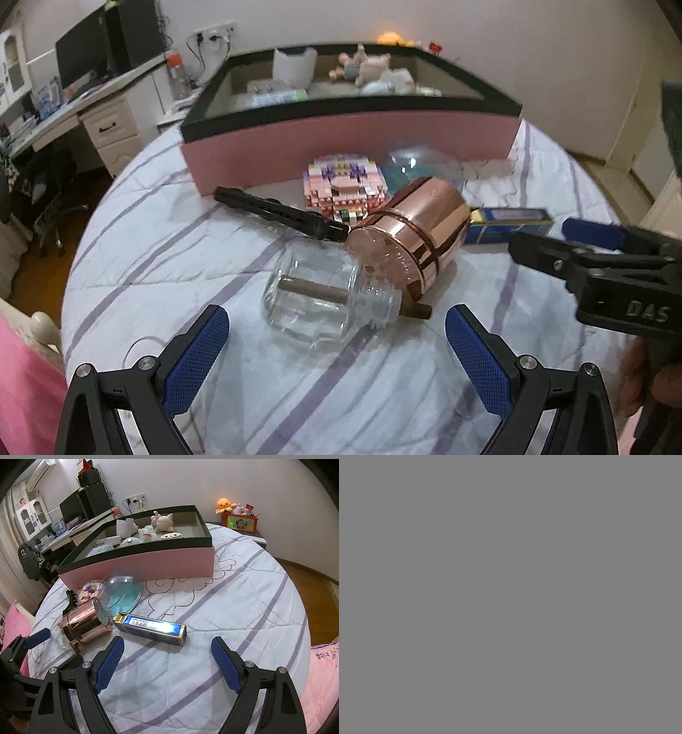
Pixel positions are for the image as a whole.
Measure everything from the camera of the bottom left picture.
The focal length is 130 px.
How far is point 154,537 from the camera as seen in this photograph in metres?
0.190

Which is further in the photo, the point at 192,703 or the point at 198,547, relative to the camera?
the point at 198,547

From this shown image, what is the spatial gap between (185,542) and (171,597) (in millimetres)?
69

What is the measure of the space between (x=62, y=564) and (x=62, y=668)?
0.708 ft

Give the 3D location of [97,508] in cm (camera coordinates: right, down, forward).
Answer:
(-68.4, -94.1, 89.2)

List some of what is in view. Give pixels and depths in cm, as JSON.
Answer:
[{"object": "long blue box", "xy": [150, 628], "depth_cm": 12.1}, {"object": "pink storage box", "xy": [148, 564], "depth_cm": 16.6}]

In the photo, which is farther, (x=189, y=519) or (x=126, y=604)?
(x=189, y=519)

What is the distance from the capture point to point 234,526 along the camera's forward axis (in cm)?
87.8

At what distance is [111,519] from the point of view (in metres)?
1.072

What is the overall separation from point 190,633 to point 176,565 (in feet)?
0.288

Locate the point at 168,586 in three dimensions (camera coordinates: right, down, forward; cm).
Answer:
(0.2, -2.3, 17.4)

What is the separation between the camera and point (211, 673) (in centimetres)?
9.9

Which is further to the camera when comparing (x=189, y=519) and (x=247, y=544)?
(x=189, y=519)

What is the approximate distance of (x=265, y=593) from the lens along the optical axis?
13.5cm

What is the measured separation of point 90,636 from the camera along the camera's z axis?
124mm

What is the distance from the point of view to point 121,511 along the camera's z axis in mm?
1137

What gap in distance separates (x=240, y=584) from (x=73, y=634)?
0.212 meters

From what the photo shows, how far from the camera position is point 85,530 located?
862mm
